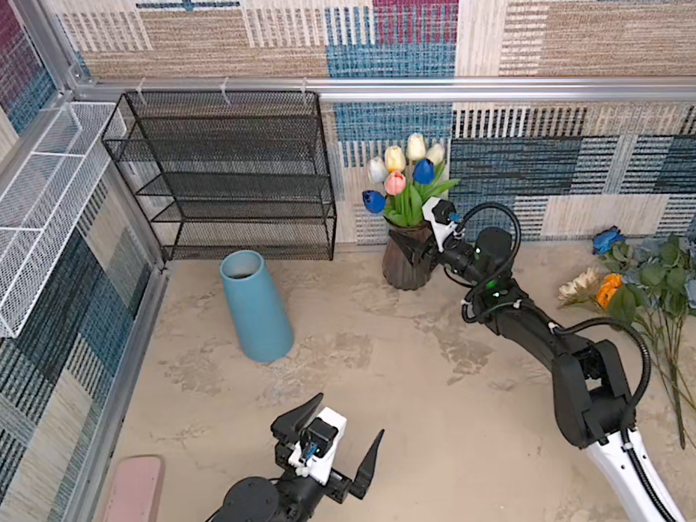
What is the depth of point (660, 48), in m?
0.954
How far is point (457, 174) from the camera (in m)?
1.149
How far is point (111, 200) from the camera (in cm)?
110.3
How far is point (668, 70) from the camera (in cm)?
98.7
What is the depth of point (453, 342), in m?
1.089
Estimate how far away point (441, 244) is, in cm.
97.5
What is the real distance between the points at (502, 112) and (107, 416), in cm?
91.1
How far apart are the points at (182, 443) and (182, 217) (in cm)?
47.8
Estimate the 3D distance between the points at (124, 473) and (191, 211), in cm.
53.0
